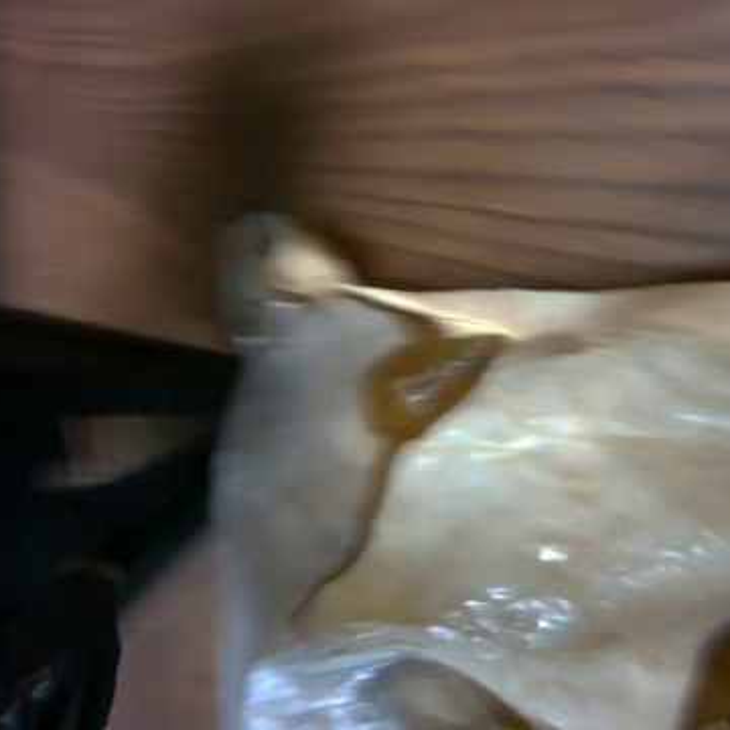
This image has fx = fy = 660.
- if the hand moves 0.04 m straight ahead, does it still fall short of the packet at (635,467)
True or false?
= False
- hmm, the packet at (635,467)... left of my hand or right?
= right
